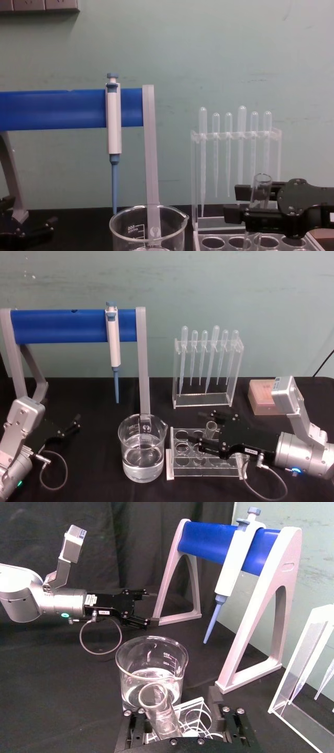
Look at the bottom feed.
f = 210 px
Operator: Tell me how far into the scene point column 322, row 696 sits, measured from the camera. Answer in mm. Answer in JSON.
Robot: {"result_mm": 380}
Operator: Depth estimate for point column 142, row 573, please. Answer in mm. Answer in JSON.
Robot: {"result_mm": 892}
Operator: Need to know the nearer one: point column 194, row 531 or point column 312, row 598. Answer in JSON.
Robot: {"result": "point column 194, row 531"}
